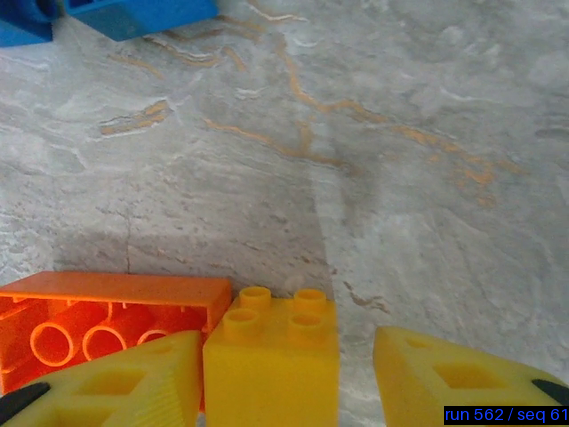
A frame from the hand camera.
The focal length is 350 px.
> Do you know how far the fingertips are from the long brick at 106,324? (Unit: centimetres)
The Euclidean distance from the gripper fingertips to the long brick at 106,324 is 5.1 cm.
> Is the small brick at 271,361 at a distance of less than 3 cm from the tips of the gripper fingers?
yes
